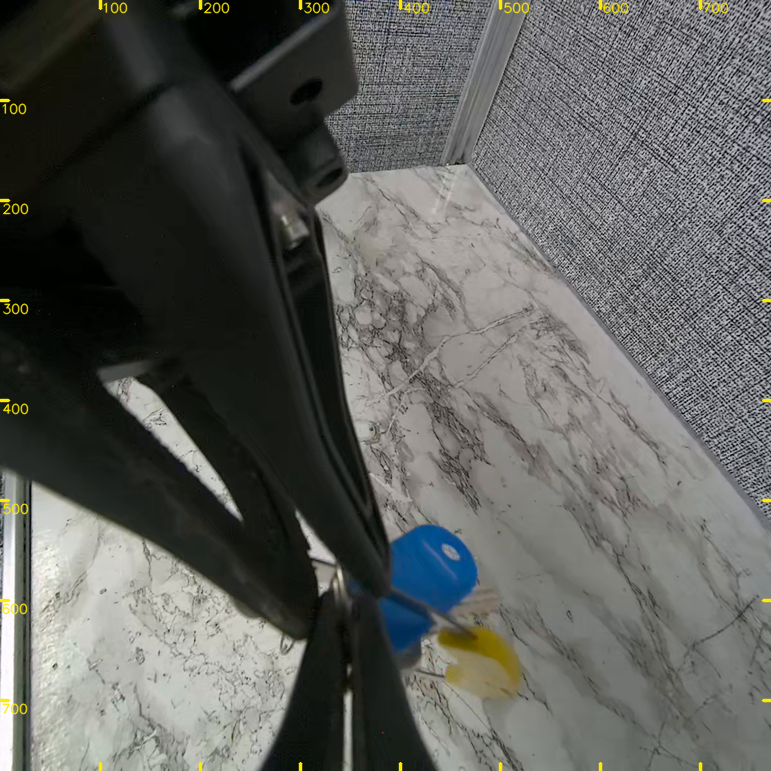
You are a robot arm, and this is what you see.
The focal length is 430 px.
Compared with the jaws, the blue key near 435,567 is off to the right.
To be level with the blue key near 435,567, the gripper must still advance 0.025m.
